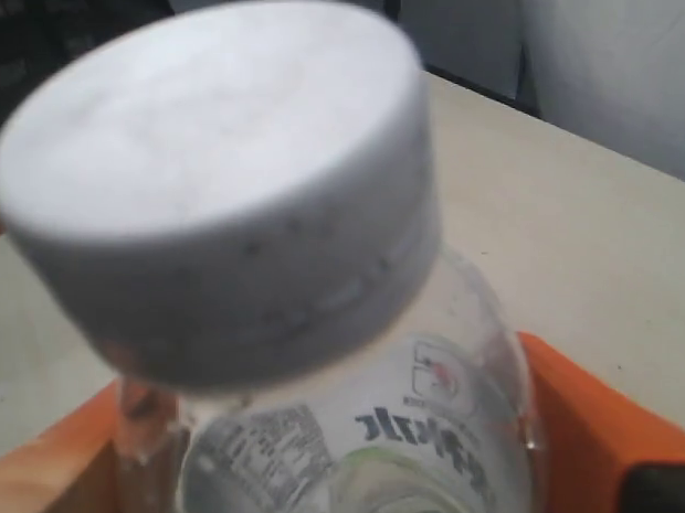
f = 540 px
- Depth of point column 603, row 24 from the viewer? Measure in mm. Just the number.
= 592
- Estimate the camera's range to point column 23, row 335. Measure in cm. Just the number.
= 47.4
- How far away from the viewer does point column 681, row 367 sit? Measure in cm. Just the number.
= 40.8
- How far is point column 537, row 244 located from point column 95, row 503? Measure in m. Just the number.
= 0.492
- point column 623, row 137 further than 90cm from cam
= No
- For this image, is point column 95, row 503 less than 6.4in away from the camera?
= Yes
